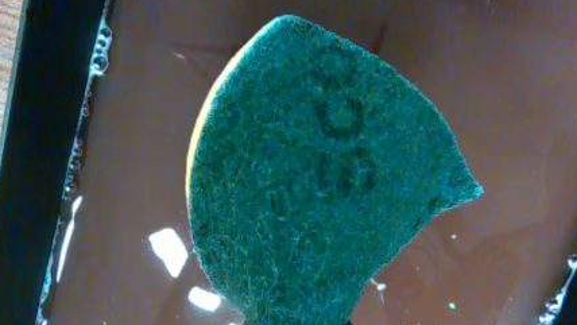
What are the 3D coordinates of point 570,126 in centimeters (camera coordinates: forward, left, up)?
(14.6, -9.6, 1.2)

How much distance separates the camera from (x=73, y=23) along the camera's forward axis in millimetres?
121

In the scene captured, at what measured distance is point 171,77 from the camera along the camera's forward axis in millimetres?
140

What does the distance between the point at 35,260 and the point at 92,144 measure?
42 mm

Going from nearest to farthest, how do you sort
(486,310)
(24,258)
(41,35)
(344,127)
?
(344,127) → (41,35) → (24,258) → (486,310)

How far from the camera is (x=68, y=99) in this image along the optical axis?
13.0 centimetres

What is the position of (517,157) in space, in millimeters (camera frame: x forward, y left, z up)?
(148, -78, 2)

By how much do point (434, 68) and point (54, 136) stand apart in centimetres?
11.9

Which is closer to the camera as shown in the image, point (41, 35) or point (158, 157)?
point (41, 35)

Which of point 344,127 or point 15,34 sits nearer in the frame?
point 344,127

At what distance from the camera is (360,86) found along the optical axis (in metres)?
0.077

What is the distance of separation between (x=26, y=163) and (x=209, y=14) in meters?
0.068

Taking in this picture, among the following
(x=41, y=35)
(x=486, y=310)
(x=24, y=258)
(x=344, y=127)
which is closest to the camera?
(x=344, y=127)

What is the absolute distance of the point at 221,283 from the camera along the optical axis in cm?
7.5

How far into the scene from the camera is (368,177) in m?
0.075

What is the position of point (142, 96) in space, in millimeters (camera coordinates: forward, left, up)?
(141, 47, 21)

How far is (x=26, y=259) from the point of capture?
136 mm

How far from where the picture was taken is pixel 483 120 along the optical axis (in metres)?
0.145

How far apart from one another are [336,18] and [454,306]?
4.37 inches

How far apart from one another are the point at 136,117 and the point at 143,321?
7.4 centimetres

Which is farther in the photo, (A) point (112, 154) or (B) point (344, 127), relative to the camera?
(A) point (112, 154)

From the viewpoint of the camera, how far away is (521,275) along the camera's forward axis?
0.513ft

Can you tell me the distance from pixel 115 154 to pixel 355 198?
9.8 cm
